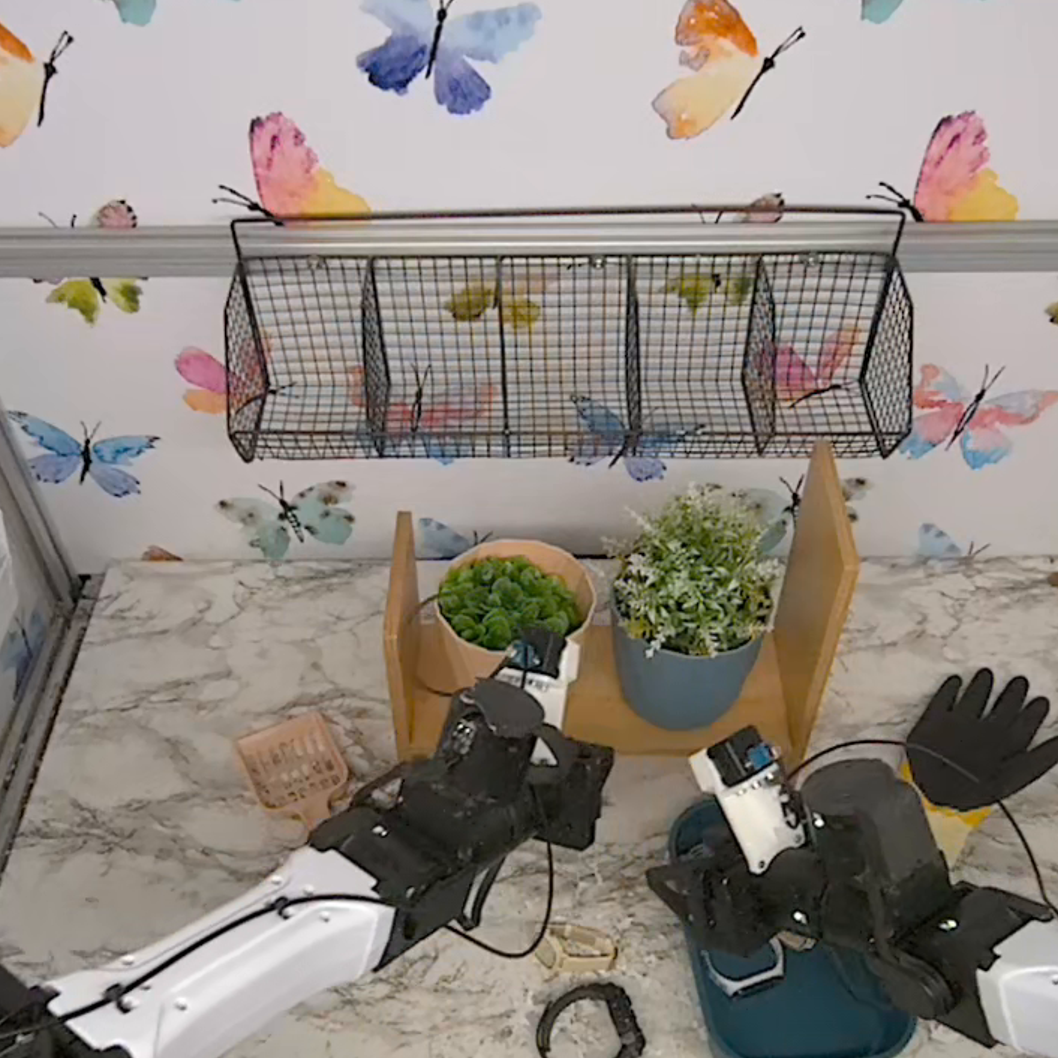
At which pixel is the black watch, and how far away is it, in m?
(631, 1046), 0.868 m
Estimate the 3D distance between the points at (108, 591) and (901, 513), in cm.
86.3
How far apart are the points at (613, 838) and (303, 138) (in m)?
0.642
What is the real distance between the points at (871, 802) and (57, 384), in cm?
84.4
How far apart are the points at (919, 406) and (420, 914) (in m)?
0.768
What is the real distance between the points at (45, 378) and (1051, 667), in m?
1.029
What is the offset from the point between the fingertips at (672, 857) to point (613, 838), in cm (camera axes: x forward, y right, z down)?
16.2, -3.4, 0.6
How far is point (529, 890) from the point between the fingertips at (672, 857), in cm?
18.2
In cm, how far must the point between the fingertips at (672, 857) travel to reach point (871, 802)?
22.7
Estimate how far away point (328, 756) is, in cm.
107.1
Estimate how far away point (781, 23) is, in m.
0.852
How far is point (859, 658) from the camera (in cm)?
117.3
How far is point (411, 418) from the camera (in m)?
1.129
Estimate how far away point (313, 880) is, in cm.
58.9
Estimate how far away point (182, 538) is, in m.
1.242
